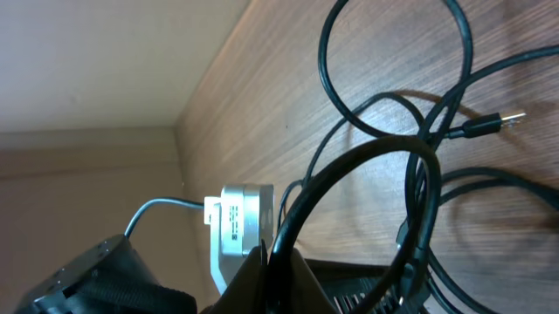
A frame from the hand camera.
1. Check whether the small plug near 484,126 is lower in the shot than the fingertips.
No.
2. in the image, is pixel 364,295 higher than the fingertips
No.
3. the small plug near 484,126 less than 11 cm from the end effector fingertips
No.
